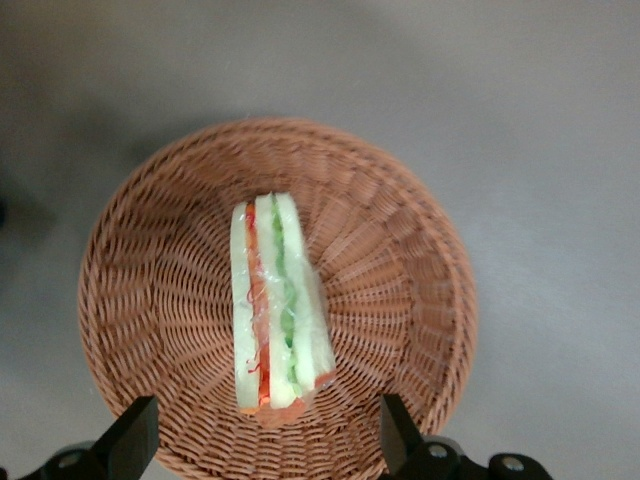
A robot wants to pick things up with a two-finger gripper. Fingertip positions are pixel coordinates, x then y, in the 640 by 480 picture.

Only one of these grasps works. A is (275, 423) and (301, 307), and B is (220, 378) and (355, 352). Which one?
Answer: B

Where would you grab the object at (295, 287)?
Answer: [[211, 359], [353, 326]]

